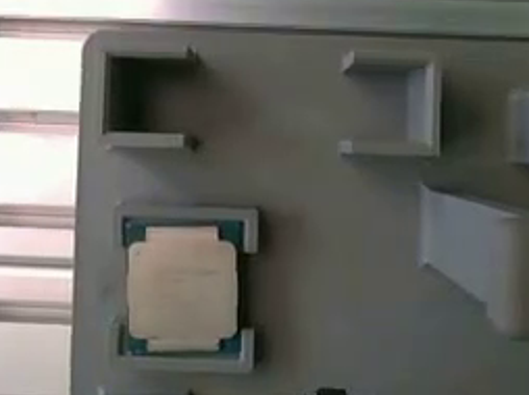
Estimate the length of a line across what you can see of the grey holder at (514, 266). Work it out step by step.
Actual size ~ 3.0 cm
Opposite edges: (501, 331), (526, 213)
Size in the image = sqrt((526 - 501)**2 + (331 - 213)**2) = 121 px
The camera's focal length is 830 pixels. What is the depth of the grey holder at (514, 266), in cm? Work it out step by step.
Distance from the camera = focal length * actual size / size in the image = 830 * 3.0 / 121 = 20.6 cm
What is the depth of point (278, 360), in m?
0.338
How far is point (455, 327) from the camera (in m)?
0.339
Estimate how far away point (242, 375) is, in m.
0.338
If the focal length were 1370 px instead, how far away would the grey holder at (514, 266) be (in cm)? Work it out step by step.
Distance from the camera = focal length * actual size / size in the image = 1370 * 3.0 / 121 = 34.0 cm
